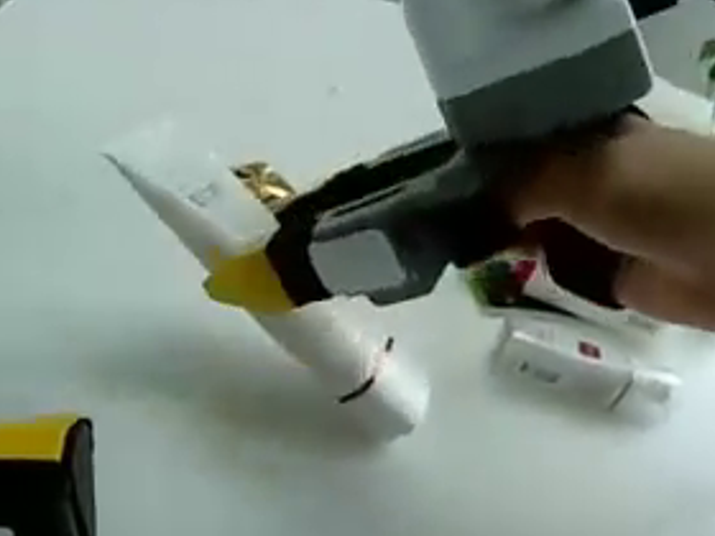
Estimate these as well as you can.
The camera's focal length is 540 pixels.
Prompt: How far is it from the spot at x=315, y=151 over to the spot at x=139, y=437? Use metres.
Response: 0.308 m

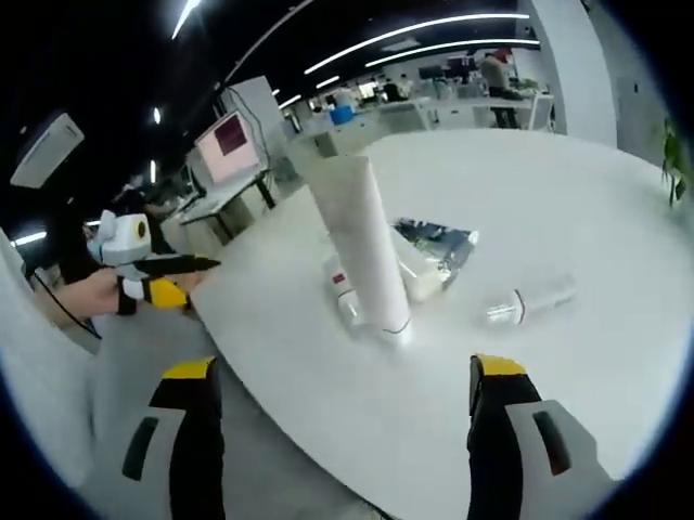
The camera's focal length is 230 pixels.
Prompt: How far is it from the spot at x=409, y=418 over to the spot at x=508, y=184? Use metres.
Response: 0.467 m

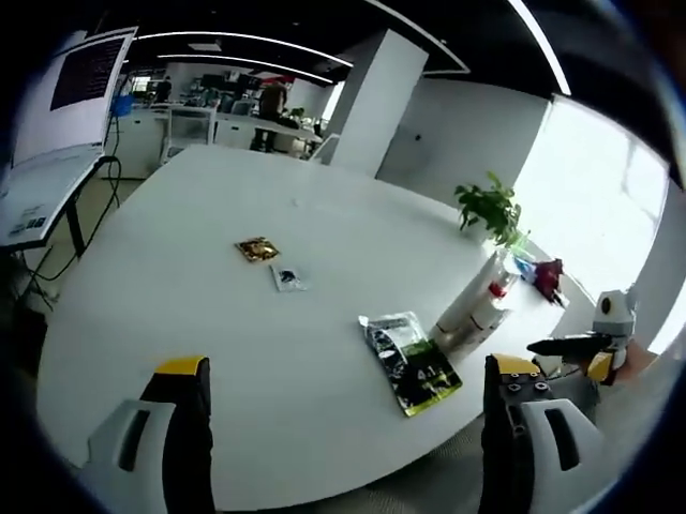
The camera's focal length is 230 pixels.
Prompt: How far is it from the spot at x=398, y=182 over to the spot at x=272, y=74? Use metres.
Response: 4.940 m

